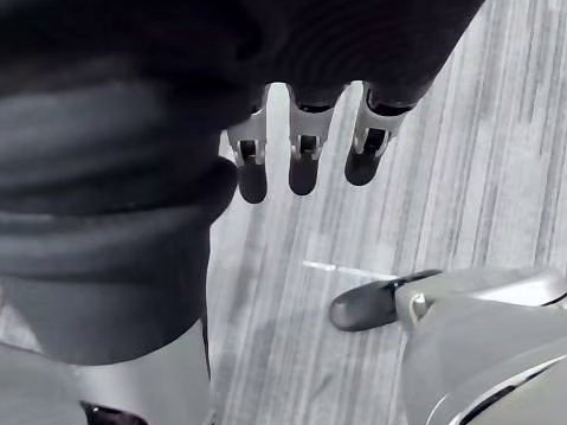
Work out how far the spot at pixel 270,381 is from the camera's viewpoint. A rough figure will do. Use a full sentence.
The spot at pixel 270,381 has a depth from the camera of 60 cm.
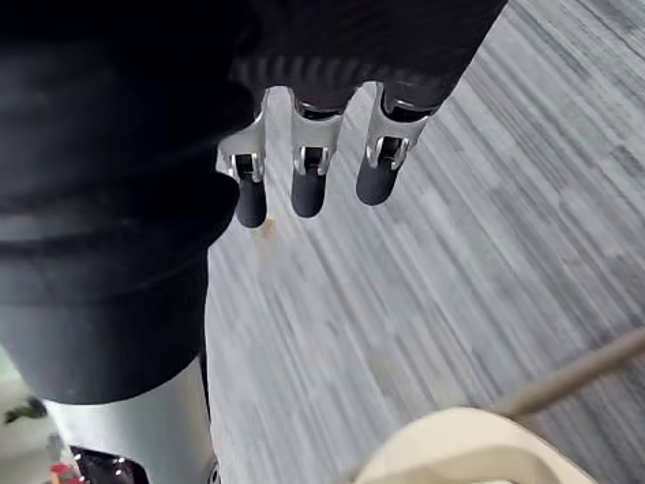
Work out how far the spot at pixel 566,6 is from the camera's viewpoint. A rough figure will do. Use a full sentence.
The spot at pixel 566,6 has a depth from the camera of 69 cm.
